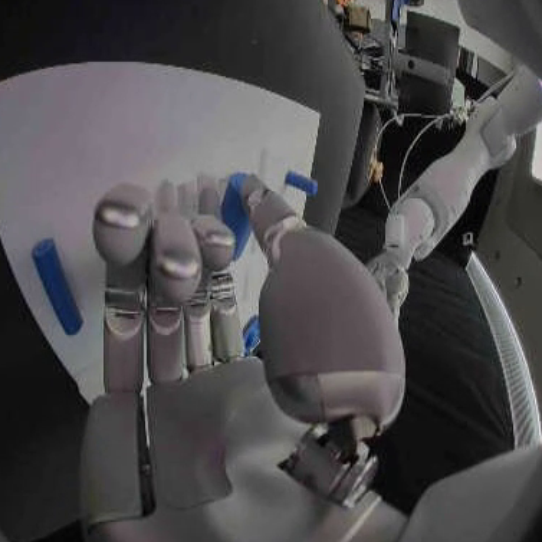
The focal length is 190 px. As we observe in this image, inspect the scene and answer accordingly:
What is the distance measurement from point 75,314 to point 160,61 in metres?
0.138

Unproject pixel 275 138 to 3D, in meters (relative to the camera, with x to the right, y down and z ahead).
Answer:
(0.008, -0.121, 0.201)

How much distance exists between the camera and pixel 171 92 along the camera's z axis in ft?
0.305

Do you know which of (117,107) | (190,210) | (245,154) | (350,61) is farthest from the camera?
(350,61)

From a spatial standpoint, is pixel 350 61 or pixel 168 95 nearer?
pixel 168 95

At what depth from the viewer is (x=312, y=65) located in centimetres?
21.5

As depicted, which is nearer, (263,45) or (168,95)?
(168,95)

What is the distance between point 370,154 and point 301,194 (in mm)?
1274

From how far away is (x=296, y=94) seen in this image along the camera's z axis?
21.2 cm

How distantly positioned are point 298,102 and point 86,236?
267 mm

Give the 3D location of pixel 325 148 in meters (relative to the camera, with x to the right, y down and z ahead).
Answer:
(0.117, -0.196, 0.357)

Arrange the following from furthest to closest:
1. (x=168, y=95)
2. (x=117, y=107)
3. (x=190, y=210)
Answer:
1. (x=190, y=210)
2. (x=168, y=95)
3. (x=117, y=107)

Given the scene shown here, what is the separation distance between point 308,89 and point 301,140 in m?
0.064

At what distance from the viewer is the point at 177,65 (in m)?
0.088

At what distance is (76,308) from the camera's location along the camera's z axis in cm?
7.7

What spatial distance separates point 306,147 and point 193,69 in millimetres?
213

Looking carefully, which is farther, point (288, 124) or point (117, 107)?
point (288, 124)

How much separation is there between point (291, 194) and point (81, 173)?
0.257m

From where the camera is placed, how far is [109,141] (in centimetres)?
7.4

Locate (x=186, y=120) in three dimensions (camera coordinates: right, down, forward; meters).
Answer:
(-0.058, -0.086, 0.110)

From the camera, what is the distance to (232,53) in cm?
11.7

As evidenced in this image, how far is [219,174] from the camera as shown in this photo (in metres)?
0.156

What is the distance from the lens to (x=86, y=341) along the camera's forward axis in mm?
100
